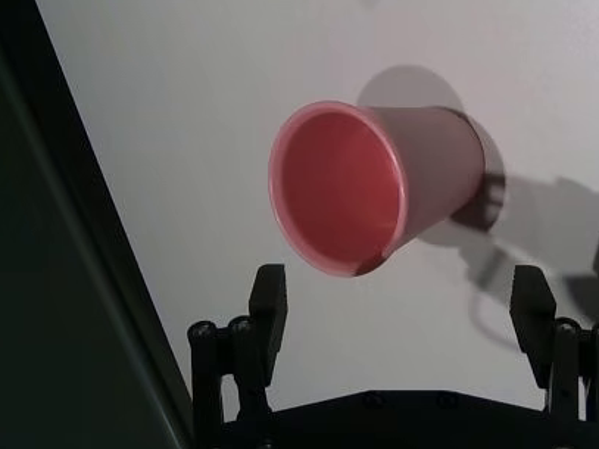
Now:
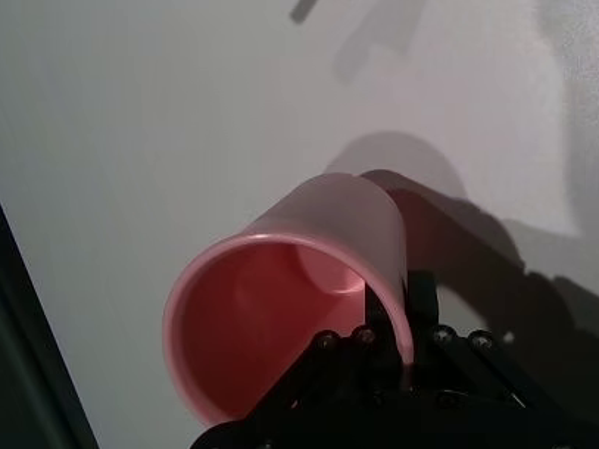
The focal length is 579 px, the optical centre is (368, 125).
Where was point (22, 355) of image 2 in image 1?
[98, 267]
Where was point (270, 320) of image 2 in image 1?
[294, 187]
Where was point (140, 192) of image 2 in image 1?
[198, 109]
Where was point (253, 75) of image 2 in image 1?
[293, 6]
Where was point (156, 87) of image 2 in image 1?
[212, 18]
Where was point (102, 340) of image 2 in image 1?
[165, 237]
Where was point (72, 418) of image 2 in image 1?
[140, 323]
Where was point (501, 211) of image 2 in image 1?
[493, 117]
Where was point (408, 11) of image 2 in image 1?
out of view
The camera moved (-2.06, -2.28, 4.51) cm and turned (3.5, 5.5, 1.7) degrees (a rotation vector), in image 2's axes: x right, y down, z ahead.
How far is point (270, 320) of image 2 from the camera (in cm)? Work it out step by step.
Same point in image 1: (294, 187)
Lens distortion: small
Without the rotation = (294, 187) rotated by (-3.5, -5.5, -1.7) degrees = (238, 228)
Shift in y = 228 - 320 = -92 px
Pixels from centre = 228 - 125 = 103 px
Depth = (focal length * move down - pixels from centre * move ahead) / shift = (579 * (-2.28) - 103 * 4.51) / (-92) = (-1320.12 - 464.53) / (-92) = -1784.65 / (-92) = 19.4 cm
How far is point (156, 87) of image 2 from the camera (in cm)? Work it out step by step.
Same point in image 1: (212, 18)
Lens distortion: small
Without the rotation = (212, 18) rotated by (-3.5, -5.5, -1.7) degrees = (150, 57)
Shift in y = 57 - 87 = -30 px
Pixels from centre = 57 - 125 = -68 px
Depth = (focal length * move down - pixels from centre * move ahead) / shift = (579 * (-2.28) - (-68) * 4.51) / (-30) = (-1320.12 - (-306.68)) / (-30) = -1013.44 / (-30) = 33.8 cm
